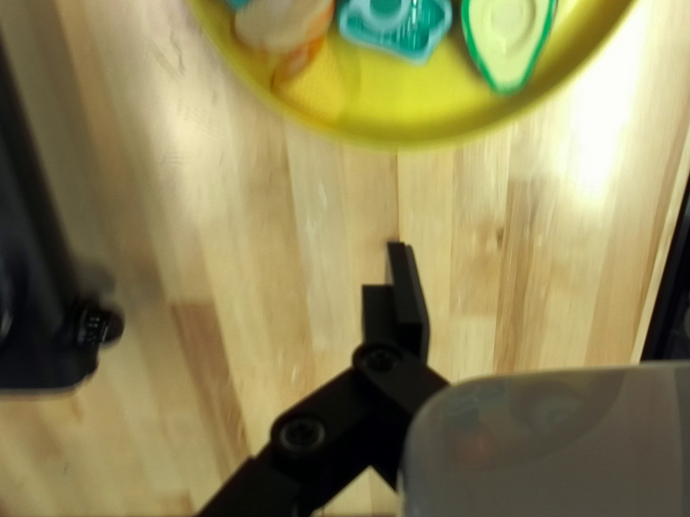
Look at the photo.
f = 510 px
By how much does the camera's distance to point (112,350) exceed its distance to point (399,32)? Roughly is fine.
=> 14cm.
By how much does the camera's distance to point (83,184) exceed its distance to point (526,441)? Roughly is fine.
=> 28cm.
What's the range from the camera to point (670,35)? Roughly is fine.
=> 29cm.
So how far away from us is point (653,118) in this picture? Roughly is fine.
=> 31cm.
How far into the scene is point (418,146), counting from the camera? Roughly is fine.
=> 30cm.
